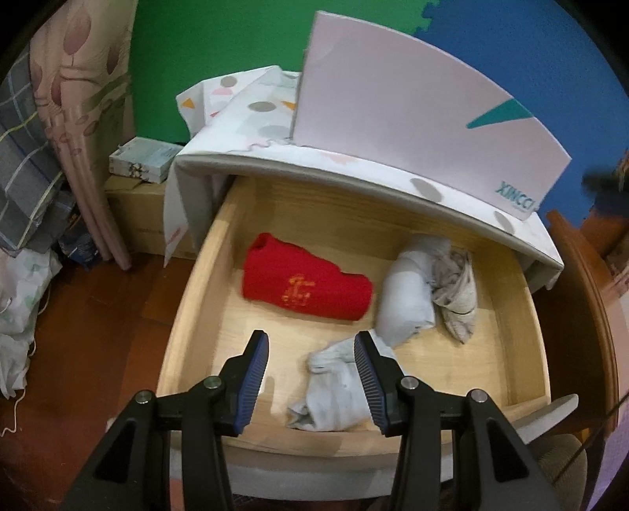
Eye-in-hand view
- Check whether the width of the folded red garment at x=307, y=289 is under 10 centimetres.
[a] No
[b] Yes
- b
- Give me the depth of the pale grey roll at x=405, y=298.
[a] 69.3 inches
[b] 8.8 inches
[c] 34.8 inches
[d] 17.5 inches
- b
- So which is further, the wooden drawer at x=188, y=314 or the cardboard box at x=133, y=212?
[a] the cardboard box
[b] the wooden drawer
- a
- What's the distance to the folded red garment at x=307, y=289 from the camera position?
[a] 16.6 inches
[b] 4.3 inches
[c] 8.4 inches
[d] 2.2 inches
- c
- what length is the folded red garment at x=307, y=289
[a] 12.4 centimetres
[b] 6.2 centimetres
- a
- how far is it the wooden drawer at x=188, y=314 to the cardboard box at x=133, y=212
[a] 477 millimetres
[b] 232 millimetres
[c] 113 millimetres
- a
